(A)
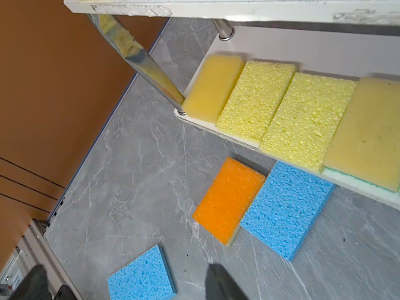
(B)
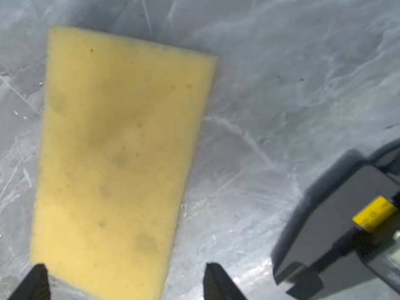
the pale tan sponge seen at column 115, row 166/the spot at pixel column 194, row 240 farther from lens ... spot at pixel column 194, row 240
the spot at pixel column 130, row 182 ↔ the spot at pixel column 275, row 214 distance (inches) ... 2.5
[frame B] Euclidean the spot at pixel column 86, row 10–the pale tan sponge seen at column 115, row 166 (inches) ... 2.8
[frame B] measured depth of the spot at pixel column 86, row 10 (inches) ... 4.9
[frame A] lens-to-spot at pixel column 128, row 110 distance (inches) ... 27.9
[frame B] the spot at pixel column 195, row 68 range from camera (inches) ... 4.2
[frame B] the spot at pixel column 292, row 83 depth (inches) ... 4.9
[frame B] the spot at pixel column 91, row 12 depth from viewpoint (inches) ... 4.9
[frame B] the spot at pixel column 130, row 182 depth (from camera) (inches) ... 5.0
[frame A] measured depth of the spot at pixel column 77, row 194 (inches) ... 26.5
